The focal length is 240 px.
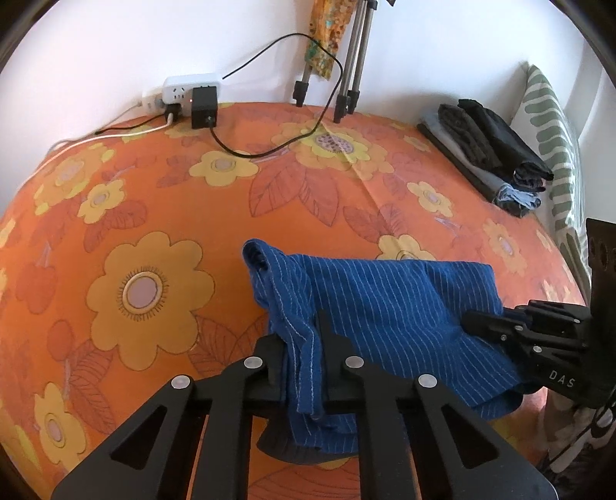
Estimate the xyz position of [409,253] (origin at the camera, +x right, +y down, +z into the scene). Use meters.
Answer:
(0.092, -0.002, 0.192)

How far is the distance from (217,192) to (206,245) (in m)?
0.061

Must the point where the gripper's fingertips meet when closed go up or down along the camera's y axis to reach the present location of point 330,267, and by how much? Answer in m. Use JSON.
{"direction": "up", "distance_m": 0.028}

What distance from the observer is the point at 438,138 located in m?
0.398

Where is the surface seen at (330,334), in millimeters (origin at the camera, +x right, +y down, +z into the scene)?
(12, 34, 97)

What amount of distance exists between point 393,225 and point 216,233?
0.155m

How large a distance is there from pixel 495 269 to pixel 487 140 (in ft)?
0.900

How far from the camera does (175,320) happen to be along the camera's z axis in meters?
0.126

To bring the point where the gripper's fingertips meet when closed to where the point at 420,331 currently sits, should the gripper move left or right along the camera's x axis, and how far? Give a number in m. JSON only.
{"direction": "right", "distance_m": 0.073}

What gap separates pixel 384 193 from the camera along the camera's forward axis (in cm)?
24.1

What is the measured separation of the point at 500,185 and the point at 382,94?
11.86 inches

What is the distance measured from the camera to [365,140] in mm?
326

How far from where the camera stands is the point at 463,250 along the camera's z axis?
0.693 feet

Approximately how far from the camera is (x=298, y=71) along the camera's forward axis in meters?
0.336

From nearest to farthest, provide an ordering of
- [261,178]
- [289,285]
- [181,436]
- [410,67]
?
[181,436] → [289,285] → [261,178] → [410,67]

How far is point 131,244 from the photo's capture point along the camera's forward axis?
0.498 feet

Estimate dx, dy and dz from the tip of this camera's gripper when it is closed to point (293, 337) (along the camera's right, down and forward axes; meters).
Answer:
(-0.004, -0.002, -0.039)

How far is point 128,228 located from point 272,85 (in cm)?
35.7

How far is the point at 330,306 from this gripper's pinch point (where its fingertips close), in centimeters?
1.6

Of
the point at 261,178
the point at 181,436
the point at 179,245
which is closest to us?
the point at 181,436

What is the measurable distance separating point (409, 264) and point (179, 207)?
188 millimetres

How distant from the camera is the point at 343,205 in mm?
214

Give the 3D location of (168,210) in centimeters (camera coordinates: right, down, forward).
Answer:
(-11.6, -3.9, 17.8)

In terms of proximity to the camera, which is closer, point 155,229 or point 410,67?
point 155,229

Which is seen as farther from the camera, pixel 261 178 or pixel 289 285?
pixel 261 178

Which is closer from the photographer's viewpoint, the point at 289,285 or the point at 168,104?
the point at 289,285

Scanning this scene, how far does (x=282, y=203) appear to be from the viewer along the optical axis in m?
0.202
